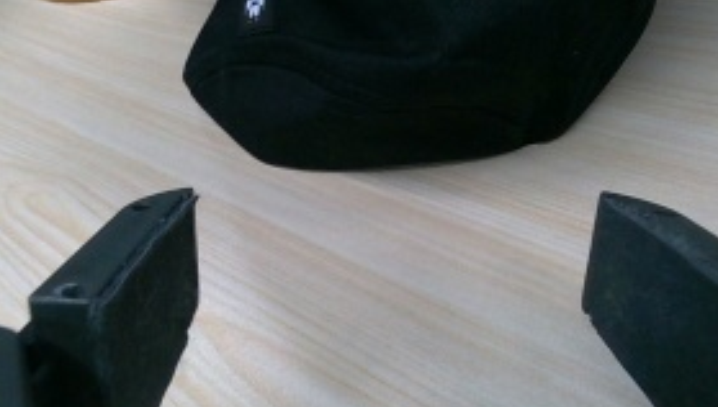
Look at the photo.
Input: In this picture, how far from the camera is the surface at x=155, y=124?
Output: 0.237 meters
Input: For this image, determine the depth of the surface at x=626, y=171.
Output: 0.179 meters
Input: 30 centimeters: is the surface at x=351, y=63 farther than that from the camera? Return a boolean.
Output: false
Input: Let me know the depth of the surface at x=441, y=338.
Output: 0.147 meters
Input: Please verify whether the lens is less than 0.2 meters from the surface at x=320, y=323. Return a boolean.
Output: true
